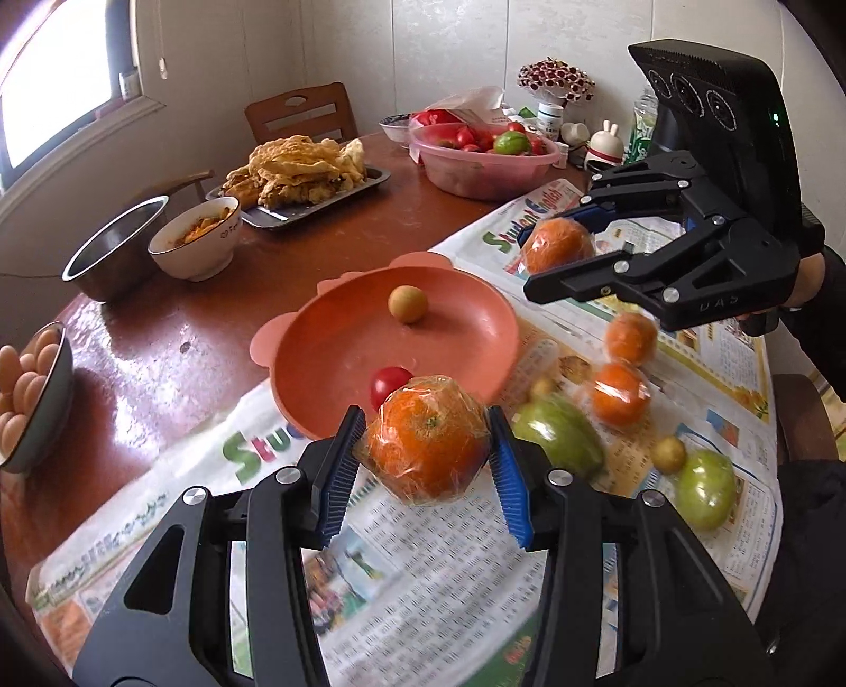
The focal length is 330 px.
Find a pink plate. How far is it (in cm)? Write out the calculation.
Location: (491, 323)
Endpoints: (269, 370), (516, 318)
Apparent span = sqrt((516 - 269)^2 + (370 - 318)^2) = 252 px
Physical span ≈ 15.4 cm
Distance from the camera = focal length * physical span / apparent span = 330 * 15.4 / 252 = 20.2 cm
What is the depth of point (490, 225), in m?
0.319
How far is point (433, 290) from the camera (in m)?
0.240
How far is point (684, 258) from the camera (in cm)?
10.4
